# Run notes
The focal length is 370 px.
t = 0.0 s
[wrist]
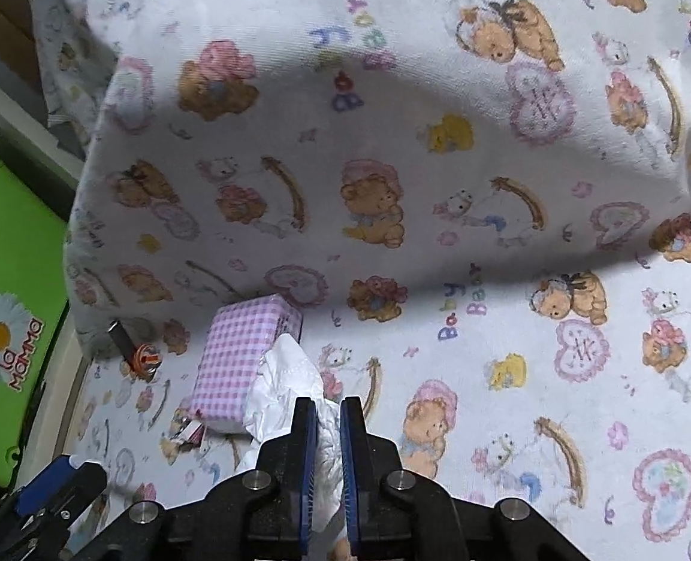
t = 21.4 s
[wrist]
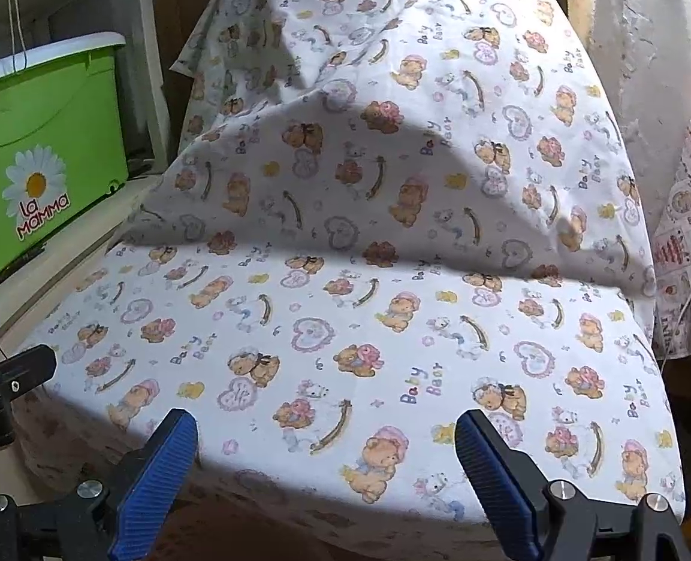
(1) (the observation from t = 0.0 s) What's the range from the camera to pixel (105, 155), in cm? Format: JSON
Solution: {"result_cm": 13.5}
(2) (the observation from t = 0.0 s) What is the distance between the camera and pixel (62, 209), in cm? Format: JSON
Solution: {"result_cm": 44.7}
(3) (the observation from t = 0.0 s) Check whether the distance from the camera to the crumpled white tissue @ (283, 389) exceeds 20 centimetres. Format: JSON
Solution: {"result": false}
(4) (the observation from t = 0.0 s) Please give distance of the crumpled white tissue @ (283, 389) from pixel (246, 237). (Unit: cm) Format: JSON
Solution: {"result_cm": 7.4}
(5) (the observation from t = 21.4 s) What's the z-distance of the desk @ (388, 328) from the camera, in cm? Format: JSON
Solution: {"result_cm": 27.1}
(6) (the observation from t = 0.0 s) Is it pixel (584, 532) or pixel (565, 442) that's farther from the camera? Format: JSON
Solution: {"result": "pixel (565, 442)"}
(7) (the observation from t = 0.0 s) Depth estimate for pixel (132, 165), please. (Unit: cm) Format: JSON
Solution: {"result_cm": 14.1}
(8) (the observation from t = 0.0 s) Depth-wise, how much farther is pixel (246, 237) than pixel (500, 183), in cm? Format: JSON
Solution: {"result_cm": 4.7}
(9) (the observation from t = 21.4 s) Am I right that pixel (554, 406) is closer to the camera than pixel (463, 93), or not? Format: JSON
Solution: {"result": true}
